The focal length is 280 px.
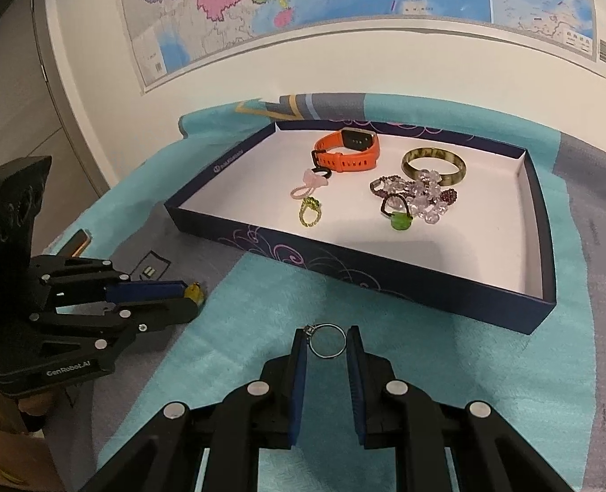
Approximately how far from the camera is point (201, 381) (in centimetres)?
13.5

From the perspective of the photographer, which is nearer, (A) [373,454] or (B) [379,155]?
(A) [373,454]

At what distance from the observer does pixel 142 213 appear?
0.986 feet

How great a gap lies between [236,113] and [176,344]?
1.373 feet

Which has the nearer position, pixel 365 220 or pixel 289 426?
pixel 289 426

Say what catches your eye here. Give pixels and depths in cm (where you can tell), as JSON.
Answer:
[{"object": "dark blue tray", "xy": [354, 273], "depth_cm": 15.0}, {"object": "pink hair tie", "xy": [307, 186]}, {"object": "orange watch", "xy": [350, 150]}, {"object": "green-stone hair tie", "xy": [396, 217]}, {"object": "thin silver ring", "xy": [327, 341]}, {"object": "mottled olive bangle", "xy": [433, 167]}]

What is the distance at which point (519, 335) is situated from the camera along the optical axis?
10.9 centimetres

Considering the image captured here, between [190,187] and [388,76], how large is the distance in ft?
0.900

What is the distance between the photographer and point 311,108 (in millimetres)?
366

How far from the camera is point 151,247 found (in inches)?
9.49

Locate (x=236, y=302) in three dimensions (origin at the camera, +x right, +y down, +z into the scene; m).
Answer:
(-0.043, 0.036, 0.172)

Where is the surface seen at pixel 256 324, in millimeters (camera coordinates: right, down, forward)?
(-28, 46, 156)

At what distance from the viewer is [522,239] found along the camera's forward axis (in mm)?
153

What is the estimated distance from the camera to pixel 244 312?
16.4 centimetres

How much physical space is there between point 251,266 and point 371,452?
0.142 meters

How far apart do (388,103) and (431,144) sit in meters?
0.101

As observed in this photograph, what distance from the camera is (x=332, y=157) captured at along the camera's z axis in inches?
9.66

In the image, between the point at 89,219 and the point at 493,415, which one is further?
the point at 89,219
